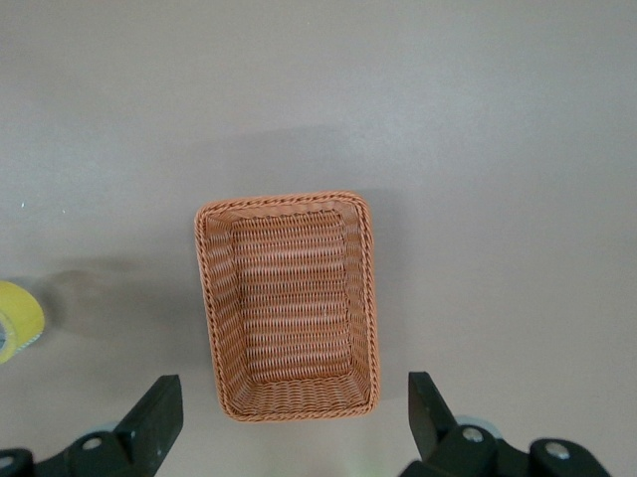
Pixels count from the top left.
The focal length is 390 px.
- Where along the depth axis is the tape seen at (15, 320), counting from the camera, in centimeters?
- Approx. 53.9 cm.
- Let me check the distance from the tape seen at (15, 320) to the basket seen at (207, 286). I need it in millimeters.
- Approx. 273 mm.
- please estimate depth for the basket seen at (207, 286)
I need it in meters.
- Approx. 0.554 m.
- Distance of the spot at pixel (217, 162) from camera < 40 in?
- Yes.
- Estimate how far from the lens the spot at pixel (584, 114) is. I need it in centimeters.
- Approx. 54.7 cm.
